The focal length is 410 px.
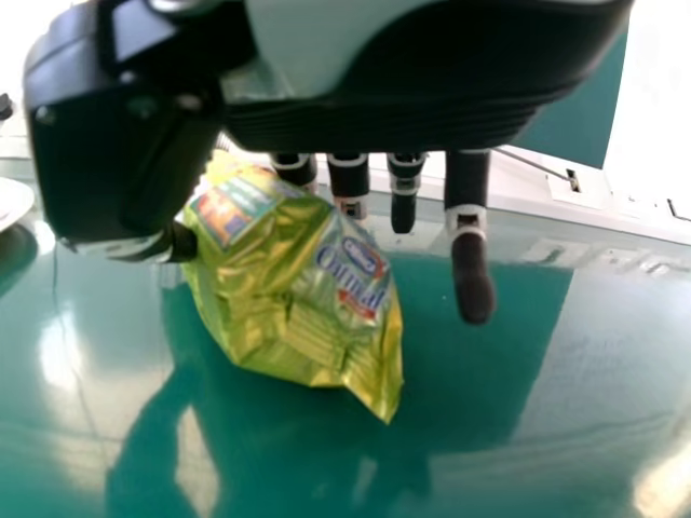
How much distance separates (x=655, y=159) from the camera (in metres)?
0.74

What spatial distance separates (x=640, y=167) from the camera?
29.03 inches

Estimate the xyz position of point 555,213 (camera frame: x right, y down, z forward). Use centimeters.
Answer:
(30.0, -7.3, 61.1)

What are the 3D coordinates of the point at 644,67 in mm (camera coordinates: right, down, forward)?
(556, -386, 655)

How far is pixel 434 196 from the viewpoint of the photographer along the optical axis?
554mm

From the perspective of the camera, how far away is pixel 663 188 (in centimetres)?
74.9

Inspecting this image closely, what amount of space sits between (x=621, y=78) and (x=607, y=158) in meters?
0.16

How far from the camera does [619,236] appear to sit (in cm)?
58.4

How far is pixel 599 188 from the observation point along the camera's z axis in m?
0.66

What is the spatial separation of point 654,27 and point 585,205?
44.3 cm

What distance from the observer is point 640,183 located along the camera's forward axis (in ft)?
2.40

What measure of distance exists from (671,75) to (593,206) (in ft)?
1.33

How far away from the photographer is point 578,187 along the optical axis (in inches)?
25.22

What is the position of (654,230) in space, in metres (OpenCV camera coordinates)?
(0.543, -0.054, 0.661)

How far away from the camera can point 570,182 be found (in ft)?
2.09
